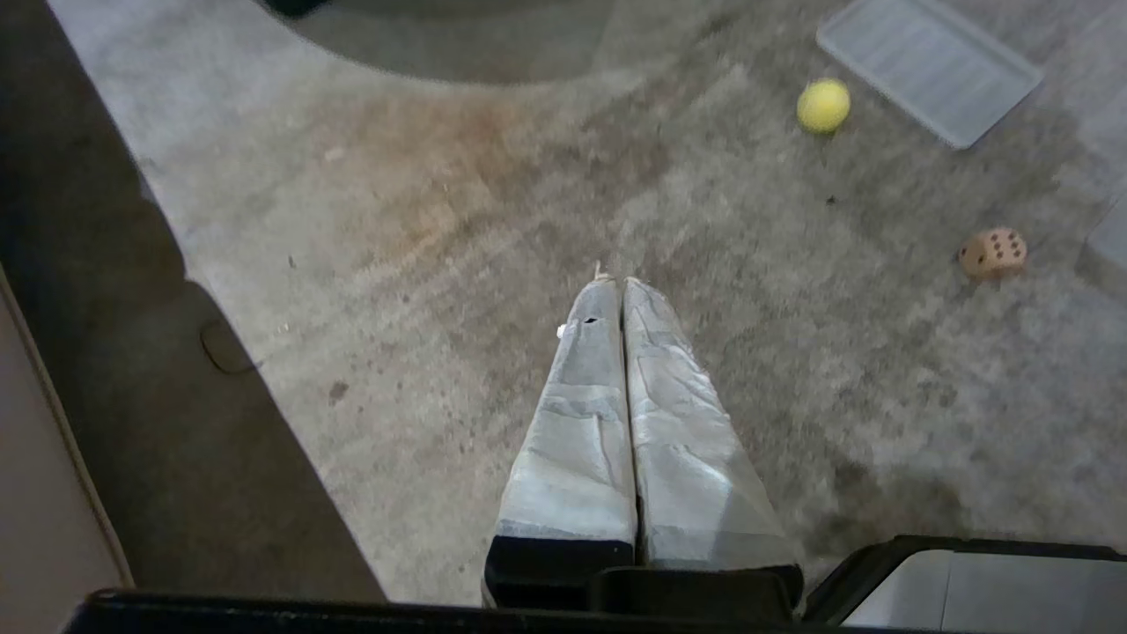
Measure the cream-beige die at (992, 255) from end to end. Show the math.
Real span ~ 5.7 cm
Endpoints: (981, 231), (1002, 275)
Span in the image = sqrt((1002 - 981)**2 + (275 - 231)**2) = 49 px
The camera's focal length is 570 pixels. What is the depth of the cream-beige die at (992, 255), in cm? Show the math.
Distance = focal length * real span / span in the image = 570 * 5.7 / 49 = 66.3 cm
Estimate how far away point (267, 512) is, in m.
0.64
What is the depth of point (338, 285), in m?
0.73
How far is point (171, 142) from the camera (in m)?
0.81
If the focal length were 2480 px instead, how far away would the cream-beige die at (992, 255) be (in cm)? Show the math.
Distance = focal length * real span / span in the image = 2480 * 5.7 / 49 = 288.5 cm
